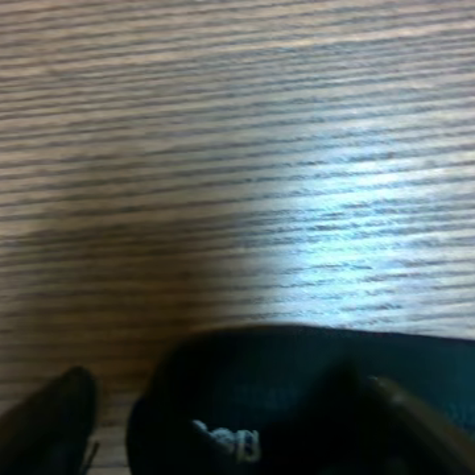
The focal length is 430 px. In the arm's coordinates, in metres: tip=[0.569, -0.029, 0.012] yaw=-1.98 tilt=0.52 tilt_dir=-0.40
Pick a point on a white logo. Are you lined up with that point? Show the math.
White logo: at (239, 442)
Spot straight below the gripper: (227, 380)
Offset right in the image ≈ 0.003 m
Offset up in the image ≈ -0.015 m
Image right, in the arm's axes = (cos(yaw), sin(yaw)) = (cos(-1.98), sin(-1.98)) = (-0.398, -0.917)
Image up, in the arm's axes = (-sin(yaw), cos(yaw)) = (0.917, -0.398)
Move = offset right * image right + offset up * image up = 0.003 * (-0.398, -0.917) + (-0.015) * (0.917, -0.398) = (-0.015, 0.003) m
Target = tip + move = (0.569, -0.029) + (-0.015, 0.003) = (0.554, -0.026) m
Length of the move = sqrt((-0.015)^2 + 0.003^2) = 0.015 m
Lined up (within 0.02 m)? 0.015 < 0.02, so yes
